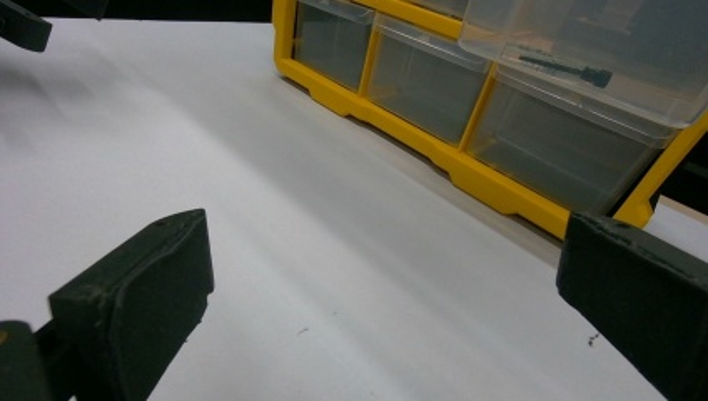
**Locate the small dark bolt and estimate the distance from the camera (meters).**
(565, 69), 0.189 meters

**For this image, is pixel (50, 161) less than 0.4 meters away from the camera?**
yes

